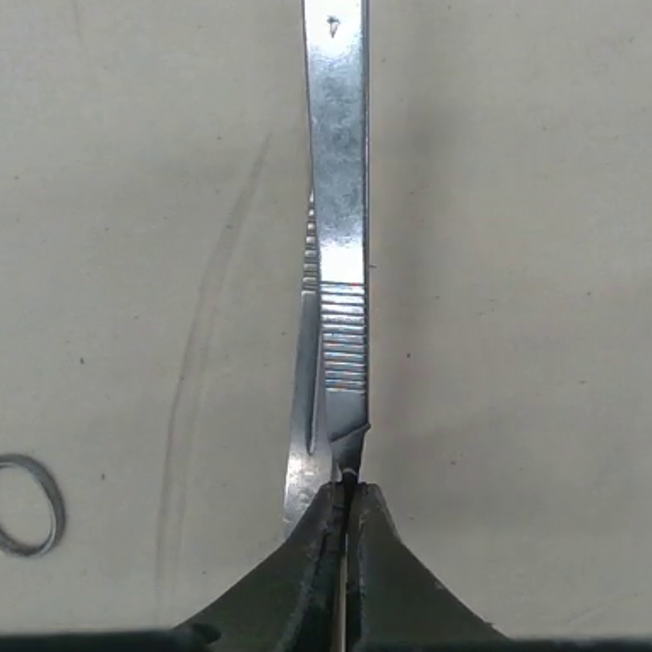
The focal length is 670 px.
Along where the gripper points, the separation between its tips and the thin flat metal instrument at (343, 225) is 0.8 inches.
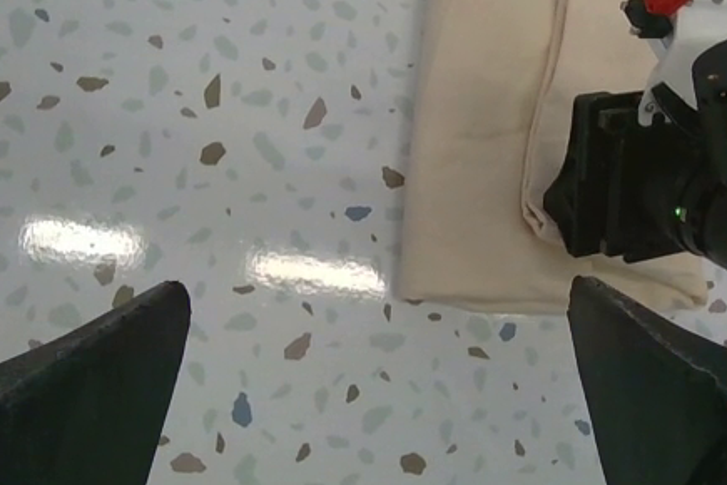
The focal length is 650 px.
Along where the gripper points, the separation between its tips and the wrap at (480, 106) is 11.3 inches.
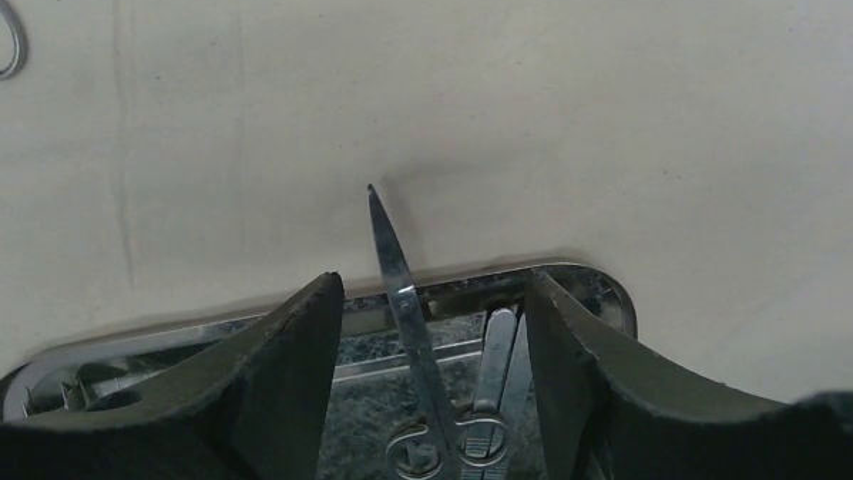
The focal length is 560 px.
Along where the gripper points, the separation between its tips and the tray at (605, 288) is 1.4 inches.
